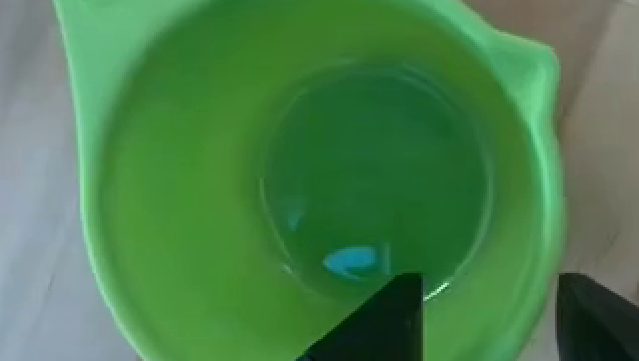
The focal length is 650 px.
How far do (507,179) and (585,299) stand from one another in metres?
0.05

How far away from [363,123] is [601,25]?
0.189 feet

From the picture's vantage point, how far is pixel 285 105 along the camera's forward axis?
0.14m

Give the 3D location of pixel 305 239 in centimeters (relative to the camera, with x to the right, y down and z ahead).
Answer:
(-0.3, 1.3, 15.0)

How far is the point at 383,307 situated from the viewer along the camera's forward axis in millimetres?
89

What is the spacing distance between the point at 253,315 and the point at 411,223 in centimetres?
4.0

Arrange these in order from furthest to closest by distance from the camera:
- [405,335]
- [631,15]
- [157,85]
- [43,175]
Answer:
[43,175] → [631,15] → [157,85] → [405,335]

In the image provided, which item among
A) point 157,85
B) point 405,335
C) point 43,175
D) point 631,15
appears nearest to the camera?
point 405,335

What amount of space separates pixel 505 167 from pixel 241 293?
0.06 m

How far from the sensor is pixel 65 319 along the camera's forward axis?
0.18 meters

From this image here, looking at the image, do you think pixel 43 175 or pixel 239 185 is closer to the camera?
pixel 239 185

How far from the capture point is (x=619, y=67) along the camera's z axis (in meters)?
0.14

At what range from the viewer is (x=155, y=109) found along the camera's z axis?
4.34 inches

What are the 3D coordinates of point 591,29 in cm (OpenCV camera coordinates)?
(6.1, -3.4, 13.7)

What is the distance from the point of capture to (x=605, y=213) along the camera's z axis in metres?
0.14

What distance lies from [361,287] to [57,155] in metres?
0.09

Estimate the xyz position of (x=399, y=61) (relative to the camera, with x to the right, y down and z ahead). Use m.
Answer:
(0.017, -0.024, 0.133)

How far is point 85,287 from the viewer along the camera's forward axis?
17.8cm

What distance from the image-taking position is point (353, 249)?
148 mm

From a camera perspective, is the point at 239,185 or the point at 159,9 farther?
the point at 239,185

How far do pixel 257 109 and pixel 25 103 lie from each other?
7.3 cm

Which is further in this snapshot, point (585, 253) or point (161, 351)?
point (585, 253)

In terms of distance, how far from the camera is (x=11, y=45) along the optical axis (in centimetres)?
17.6
